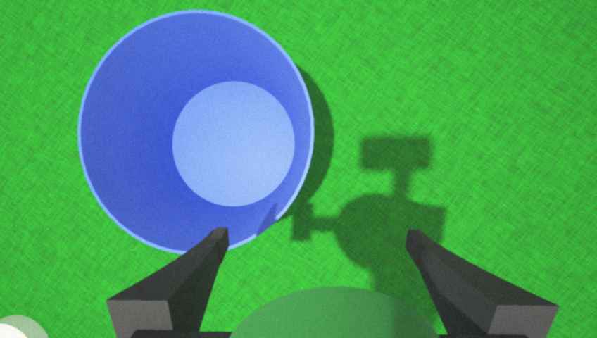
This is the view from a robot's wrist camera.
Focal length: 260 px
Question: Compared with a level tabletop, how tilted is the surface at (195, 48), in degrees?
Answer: 78

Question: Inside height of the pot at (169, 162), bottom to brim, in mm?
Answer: 92

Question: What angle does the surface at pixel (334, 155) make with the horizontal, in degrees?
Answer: 0

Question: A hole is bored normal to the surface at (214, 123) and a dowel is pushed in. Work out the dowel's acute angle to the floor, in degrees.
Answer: 90

